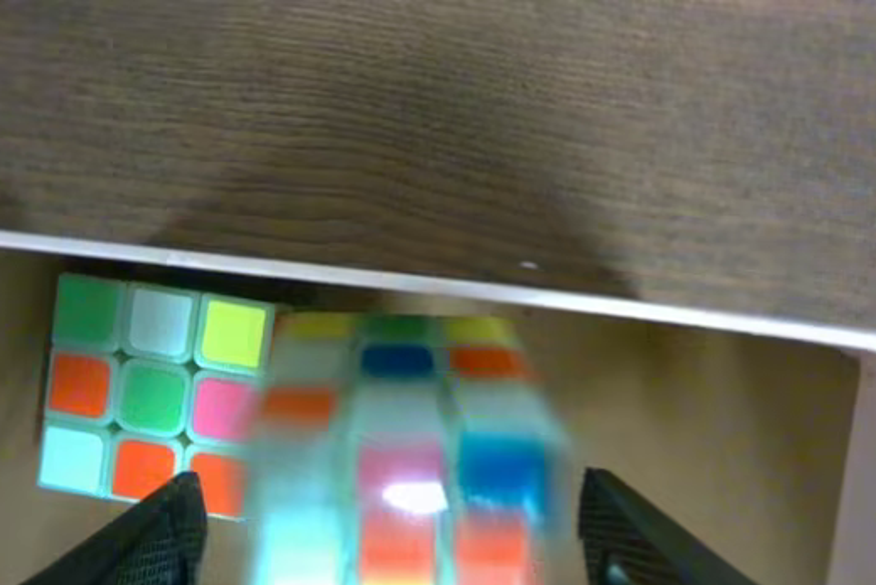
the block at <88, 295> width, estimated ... 0.7 in.
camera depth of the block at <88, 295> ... 5.4 in.
